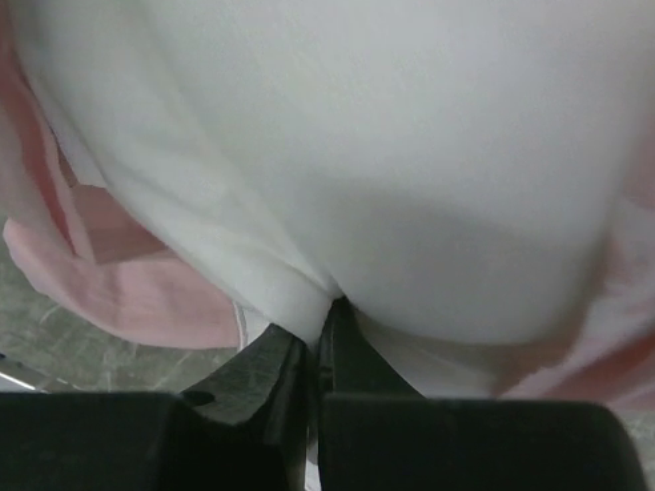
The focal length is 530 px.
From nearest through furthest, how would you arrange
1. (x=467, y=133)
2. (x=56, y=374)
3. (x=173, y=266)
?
(x=467, y=133) → (x=173, y=266) → (x=56, y=374)

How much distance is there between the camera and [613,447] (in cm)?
3.2

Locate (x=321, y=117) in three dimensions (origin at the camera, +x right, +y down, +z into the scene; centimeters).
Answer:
(-0.1, -3.1, 12.5)

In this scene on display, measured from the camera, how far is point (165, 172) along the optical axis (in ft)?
0.467

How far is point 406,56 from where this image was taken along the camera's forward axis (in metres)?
0.121

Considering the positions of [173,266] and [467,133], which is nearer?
[467,133]

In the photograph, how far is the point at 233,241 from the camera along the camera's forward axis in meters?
0.137

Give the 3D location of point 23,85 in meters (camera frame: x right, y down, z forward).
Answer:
(-0.096, -0.050, 0.164)

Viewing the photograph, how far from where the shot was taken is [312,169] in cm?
12.7

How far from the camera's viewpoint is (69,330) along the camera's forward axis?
0.290 metres

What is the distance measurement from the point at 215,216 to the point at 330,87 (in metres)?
0.045

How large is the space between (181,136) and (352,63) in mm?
49

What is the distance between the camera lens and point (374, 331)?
0.128m

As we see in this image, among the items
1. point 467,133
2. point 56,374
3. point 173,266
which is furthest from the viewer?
point 56,374

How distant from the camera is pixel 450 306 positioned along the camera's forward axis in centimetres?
12.6

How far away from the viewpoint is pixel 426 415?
33 mm

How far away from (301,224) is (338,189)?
0.041ft

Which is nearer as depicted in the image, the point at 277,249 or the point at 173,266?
the point at 277,249

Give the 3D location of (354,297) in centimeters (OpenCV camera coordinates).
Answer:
(0.7, 1.2, 12.6)

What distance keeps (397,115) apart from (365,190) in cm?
1.9

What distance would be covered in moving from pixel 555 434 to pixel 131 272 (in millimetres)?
233

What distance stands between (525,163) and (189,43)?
0.087 metres

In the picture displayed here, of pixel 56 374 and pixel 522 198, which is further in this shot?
pixel 56 374
